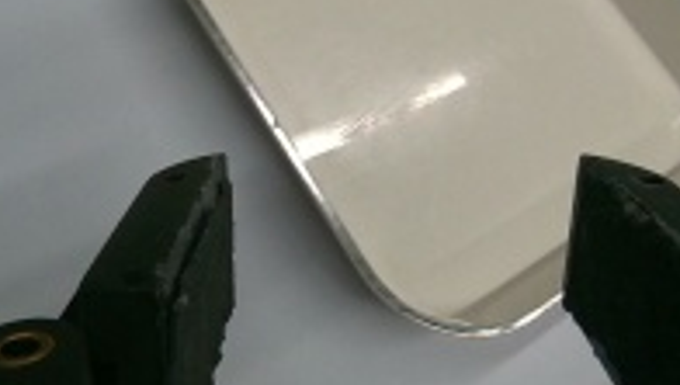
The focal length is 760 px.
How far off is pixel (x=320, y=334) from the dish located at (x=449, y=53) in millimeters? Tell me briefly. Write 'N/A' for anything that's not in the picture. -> Around 100 mm, point to point.
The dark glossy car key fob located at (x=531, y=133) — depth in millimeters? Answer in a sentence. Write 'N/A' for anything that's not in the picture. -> N/A
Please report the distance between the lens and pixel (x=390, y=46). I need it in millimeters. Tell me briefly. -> About 229 mm.
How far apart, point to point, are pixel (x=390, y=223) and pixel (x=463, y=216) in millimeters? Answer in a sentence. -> They're about 22 mm apart.
